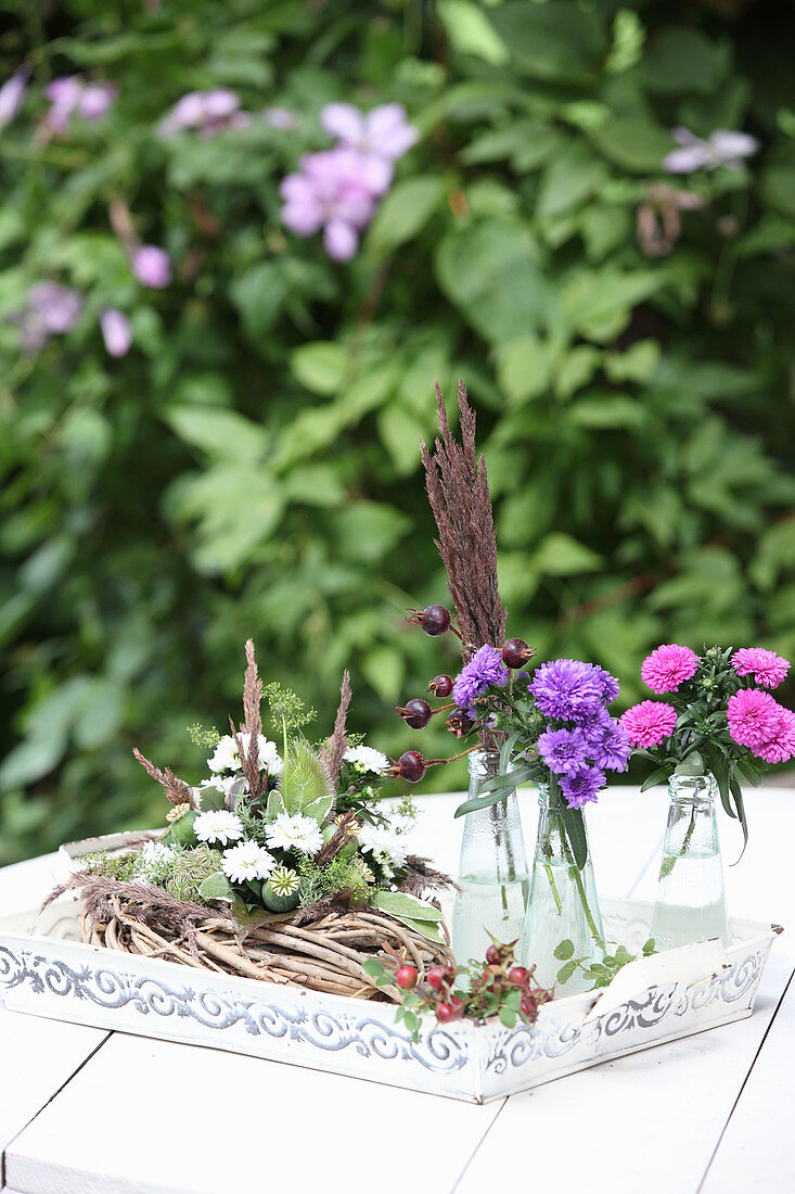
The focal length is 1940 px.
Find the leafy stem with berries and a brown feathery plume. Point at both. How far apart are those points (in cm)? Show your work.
Leafy stem with berries: at (466, 993), depth ~ 117.8 cm
Brown feathery plume: at (464, 529), depth ~ 124.0 cm
Difference across the image ~ 28.5 cm
Depth difference = 124.0 - 117.8 = 6.2 cm
Total distance = sqrt(difference across the image**2 + depth difference**2) = sqrt(28.5**2 + 6.2**2) = 29.2 cm
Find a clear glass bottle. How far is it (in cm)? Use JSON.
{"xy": [488, 871], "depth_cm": 130.0}
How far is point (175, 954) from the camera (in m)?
1.281
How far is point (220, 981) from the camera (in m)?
1.243
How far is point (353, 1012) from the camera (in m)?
1.204
